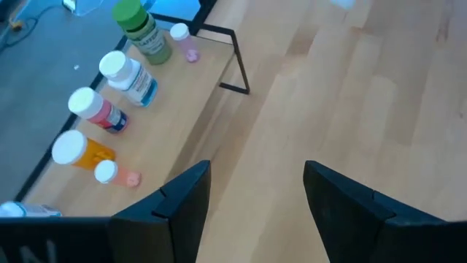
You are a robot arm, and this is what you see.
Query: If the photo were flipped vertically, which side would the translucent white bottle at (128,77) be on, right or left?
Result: left
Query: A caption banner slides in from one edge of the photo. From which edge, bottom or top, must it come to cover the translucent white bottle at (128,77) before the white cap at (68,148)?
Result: top
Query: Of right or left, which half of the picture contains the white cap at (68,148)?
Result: left
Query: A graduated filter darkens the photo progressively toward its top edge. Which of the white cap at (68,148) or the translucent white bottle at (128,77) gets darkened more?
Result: the translucent white bottle
